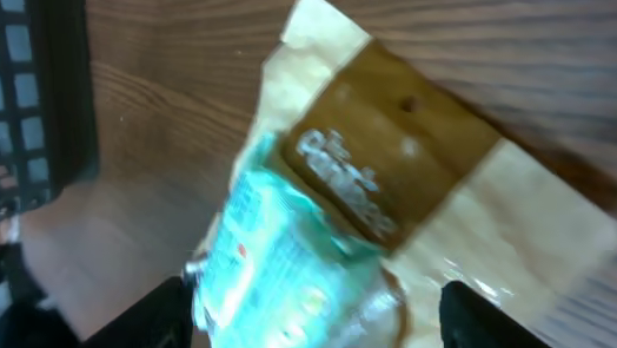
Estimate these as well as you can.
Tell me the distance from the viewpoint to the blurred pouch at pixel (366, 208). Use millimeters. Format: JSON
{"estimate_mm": 145}
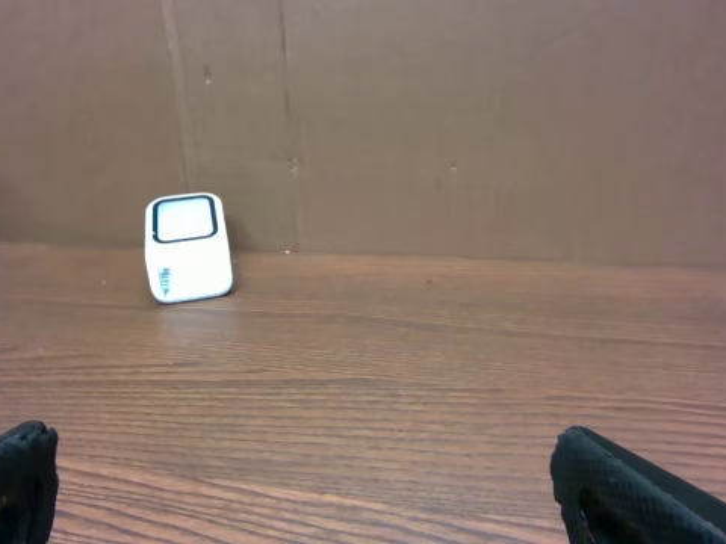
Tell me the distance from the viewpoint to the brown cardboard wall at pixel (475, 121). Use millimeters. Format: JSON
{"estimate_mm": 564}
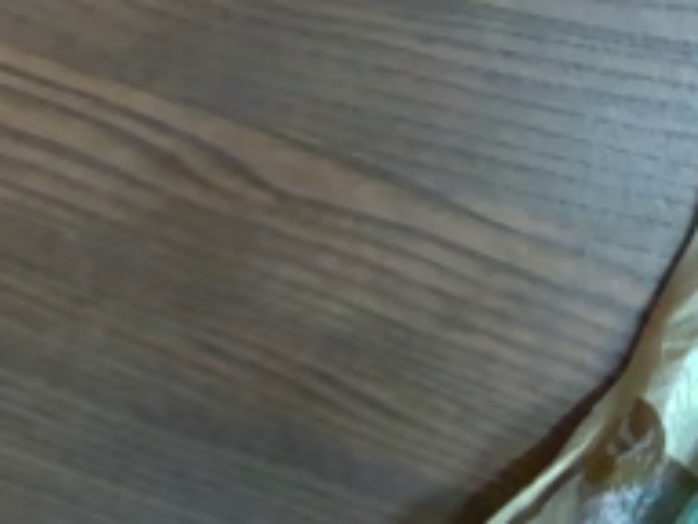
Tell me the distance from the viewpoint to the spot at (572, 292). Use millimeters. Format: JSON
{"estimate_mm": 298}
